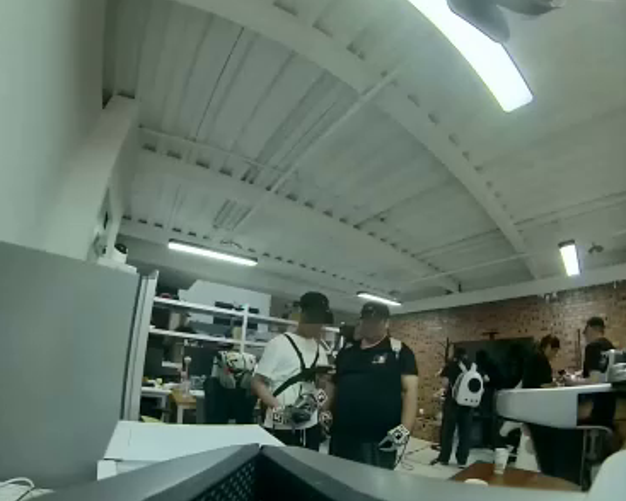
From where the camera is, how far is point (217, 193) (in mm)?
2452

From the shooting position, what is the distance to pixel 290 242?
3.847 meters

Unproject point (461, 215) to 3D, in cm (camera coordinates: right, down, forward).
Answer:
(168.7, -44.7, 289.9)

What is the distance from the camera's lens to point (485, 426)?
3079mm

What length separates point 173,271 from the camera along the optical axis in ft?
12.227

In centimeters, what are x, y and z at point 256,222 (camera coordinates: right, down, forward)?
(-71.6, -37.9, 333.6)

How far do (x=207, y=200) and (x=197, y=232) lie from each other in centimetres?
90.4

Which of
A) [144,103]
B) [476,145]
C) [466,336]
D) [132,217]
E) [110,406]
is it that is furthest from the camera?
[466,336]

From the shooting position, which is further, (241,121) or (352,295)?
(352,295)

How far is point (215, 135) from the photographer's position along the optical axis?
202.5cm

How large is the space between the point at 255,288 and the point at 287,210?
2.169 meters

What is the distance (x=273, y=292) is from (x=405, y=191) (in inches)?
113.08

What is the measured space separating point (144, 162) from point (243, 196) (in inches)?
38.76

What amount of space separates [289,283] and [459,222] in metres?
2.988

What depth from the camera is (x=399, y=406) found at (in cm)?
136.7

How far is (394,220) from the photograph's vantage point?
313.8cm

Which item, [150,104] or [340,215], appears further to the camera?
[340,215]

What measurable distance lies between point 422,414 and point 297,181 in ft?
14.721

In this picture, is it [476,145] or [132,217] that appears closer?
[476,145]

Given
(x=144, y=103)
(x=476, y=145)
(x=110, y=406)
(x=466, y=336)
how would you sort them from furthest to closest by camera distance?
(x=466, y=336)
(x=476, y=145)
(x=144, y=103)
(x=110, y=406)

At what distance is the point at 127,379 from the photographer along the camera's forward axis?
61.6 centimetres

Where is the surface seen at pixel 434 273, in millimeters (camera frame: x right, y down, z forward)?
(2076, 330, 4352)

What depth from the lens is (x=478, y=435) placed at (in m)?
3.068
